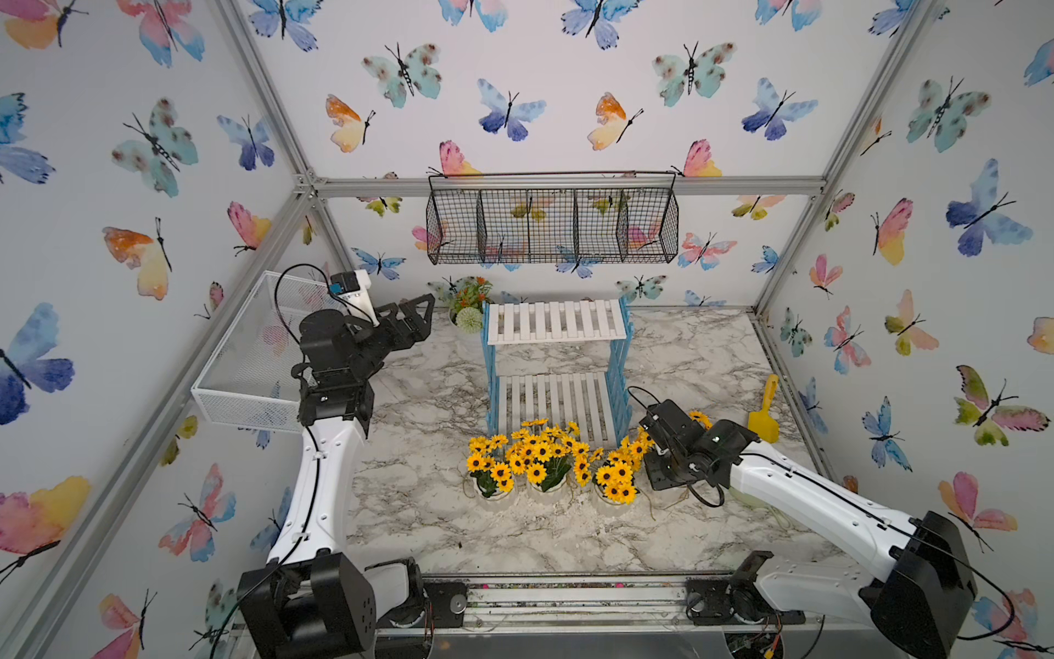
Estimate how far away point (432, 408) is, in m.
1.022
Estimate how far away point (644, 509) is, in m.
0.870
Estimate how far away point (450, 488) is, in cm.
89.6
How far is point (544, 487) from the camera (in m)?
0.815
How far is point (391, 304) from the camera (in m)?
0.752
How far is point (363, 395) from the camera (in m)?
0.565
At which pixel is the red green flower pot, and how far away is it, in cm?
(465, 314), 99.3 cm
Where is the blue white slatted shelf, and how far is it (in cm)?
(566, 363), 111.4 cm
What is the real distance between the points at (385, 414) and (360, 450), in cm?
49.7
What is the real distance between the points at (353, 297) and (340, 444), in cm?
24.4
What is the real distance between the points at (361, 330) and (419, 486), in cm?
41.3
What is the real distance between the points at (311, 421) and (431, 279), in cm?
73.7
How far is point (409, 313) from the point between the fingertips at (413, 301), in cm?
9.8
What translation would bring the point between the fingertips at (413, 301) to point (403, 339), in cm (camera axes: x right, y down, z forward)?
1.0, 7.0, -8.3
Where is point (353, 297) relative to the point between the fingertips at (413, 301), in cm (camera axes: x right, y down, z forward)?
-6.2, 0.6, -10.0
